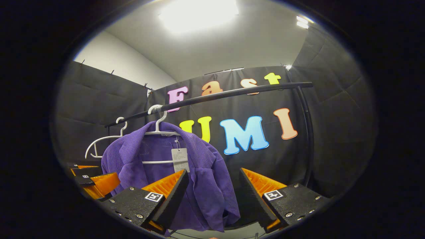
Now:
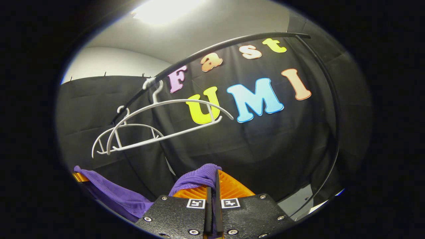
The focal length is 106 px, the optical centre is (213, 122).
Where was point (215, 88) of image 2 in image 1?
[209, 118]
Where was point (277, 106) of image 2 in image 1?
[262, 144]
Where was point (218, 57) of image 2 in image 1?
[219, 87]
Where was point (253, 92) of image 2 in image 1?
[244, 129]
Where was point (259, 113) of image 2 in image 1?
[245, 149]
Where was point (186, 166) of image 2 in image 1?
hidden
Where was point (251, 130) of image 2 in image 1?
[235, 162]
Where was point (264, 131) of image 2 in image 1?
[247, 165]
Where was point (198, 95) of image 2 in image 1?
[192, 121]
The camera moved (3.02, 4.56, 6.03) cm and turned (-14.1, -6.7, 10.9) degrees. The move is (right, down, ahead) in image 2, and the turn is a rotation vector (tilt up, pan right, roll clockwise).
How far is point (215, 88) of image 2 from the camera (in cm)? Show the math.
Match in image 1: (209, 118)
Lens distortion: too large to triangulate
Depth ≈ 83.3 cm
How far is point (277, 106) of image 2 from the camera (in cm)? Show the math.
Match in image 1: (262, 144)
Lens distortion: too large to triangulate
Depth ≈ 60.8 cm
